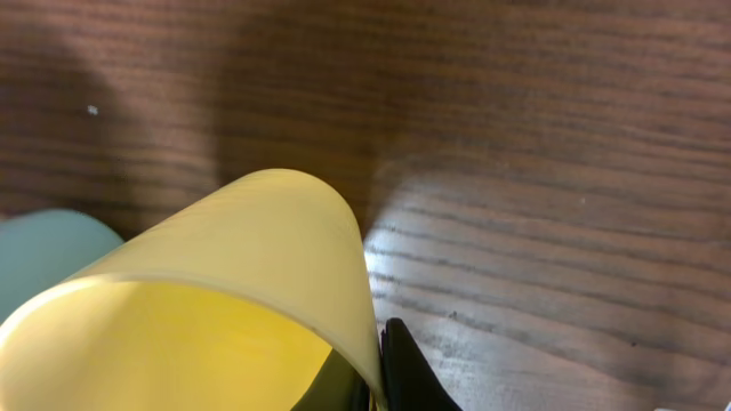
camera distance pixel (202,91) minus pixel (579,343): -2.2 centimeters.
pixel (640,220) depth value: 13.8 centimeters.
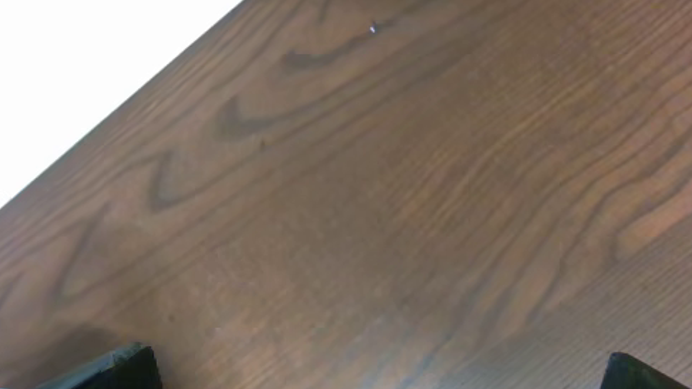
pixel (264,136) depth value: 39.8 centimeters.
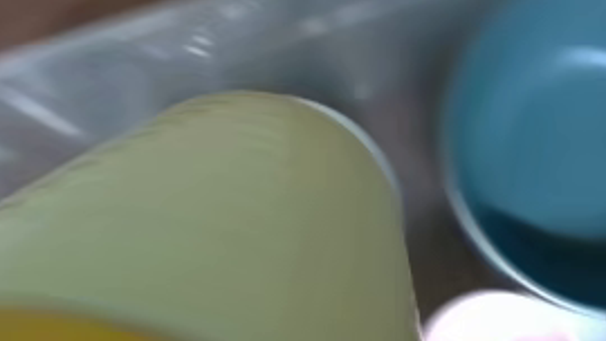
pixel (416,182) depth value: 41.8 centimeters.
